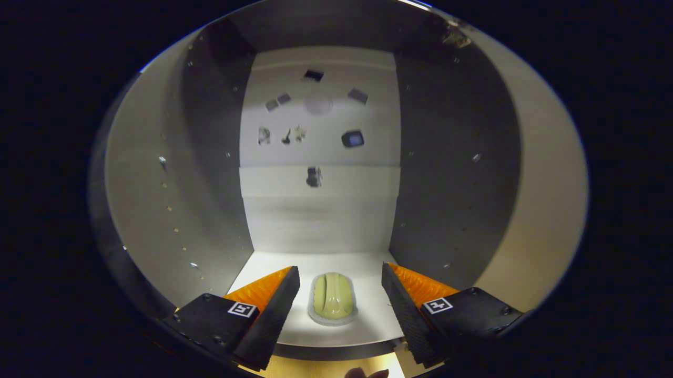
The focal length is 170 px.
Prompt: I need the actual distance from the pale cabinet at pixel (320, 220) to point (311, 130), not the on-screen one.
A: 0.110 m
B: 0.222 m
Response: B

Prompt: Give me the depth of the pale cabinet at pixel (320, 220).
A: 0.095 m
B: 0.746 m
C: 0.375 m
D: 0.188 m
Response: C

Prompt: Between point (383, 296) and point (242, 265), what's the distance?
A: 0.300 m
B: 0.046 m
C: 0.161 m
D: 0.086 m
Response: A

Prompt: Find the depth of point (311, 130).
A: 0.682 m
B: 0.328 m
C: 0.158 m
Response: B

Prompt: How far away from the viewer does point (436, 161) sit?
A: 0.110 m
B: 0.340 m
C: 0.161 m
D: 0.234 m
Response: D

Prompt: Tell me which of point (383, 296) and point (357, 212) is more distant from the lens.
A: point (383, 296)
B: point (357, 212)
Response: B

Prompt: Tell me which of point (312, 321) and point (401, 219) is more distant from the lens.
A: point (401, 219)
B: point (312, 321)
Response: A

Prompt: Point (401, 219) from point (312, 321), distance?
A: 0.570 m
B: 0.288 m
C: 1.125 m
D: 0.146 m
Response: B

